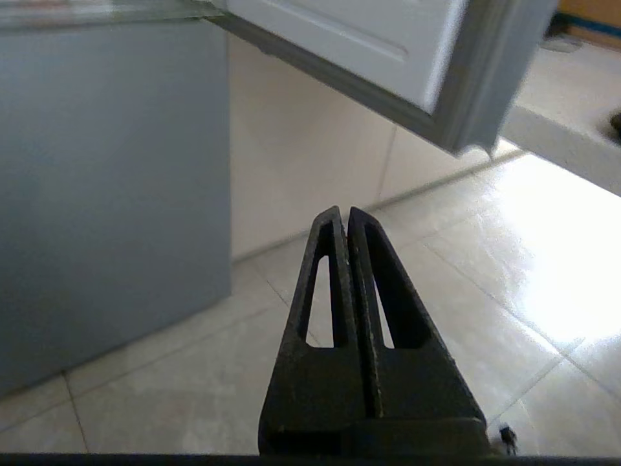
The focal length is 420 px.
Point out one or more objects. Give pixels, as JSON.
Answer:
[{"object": "floor tiles", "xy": [573, 259]}]

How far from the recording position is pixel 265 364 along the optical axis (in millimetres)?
1116

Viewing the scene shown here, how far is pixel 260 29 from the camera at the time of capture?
0.57 metres

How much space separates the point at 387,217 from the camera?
1579 mm

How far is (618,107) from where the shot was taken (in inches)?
19.30

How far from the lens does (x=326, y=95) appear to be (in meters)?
1.20

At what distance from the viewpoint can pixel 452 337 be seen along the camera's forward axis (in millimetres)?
1251
